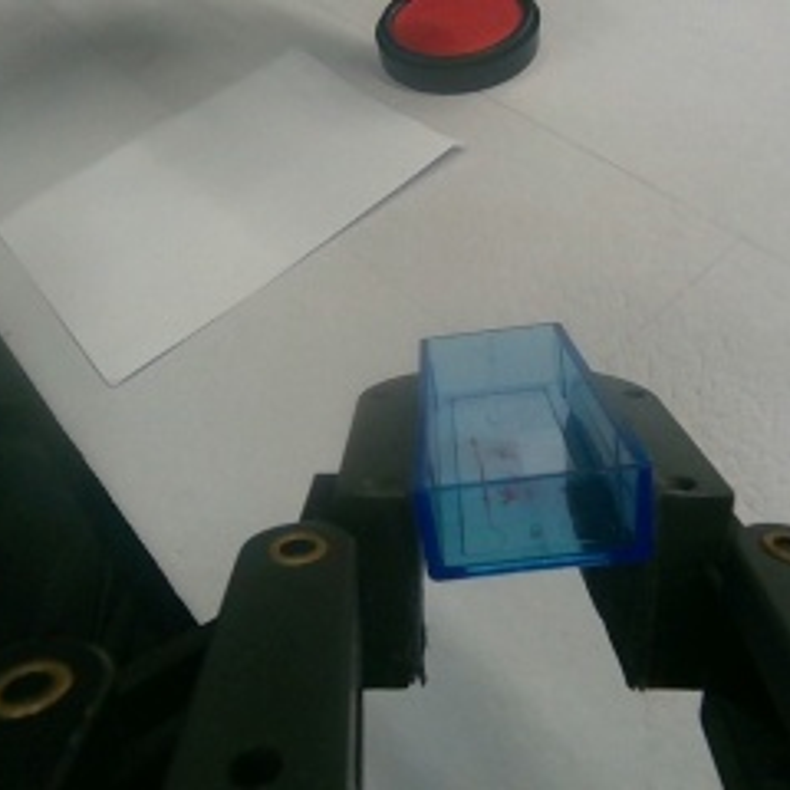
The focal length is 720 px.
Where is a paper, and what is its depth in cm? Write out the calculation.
Position in the image: (149, 241)
Endpoints: (54, 306), (364, 95)
Apparent size = √((364 - 54)² + (306 - 95)²) = 375 px
Actual size ≈ 14.7 cm
Depth = focal length · actual size / apparent size = 720 · 14.7 / 375 = 28.2 cm
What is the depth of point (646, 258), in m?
0.232
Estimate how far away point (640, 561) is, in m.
0.076
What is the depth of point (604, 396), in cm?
9.1
